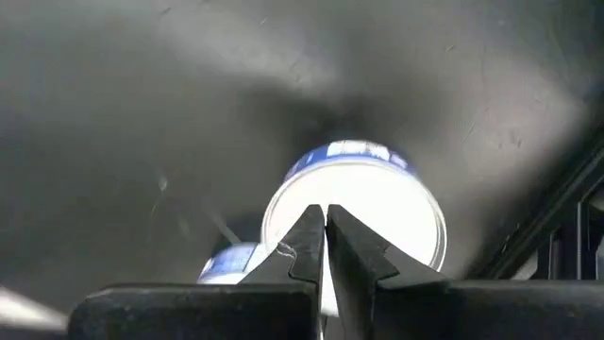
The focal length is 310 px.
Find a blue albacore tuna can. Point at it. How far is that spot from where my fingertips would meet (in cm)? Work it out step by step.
Where the fingertips would meet: at (329, 222), depth ≈ 10.9 cm
Blue albacore tuna can: at (351, 174), depth ≈ 13.7 cm
Ahead = object depth - fingertip depth = 13.7 - 10.9 = 2.8 cm
Right of the fingertips ≈ 1.2 cm
Down from the fingertips ≈ -1.7 cm
Straight-line distance = sqrt(ahead^2 + right^2 + down^2) = sqrt(2.8^2 + 1.2^2 + (-1.7)^2) = 3.5 cm
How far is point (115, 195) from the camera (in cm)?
20.1
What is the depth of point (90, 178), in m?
0.199
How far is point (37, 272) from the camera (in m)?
0.240
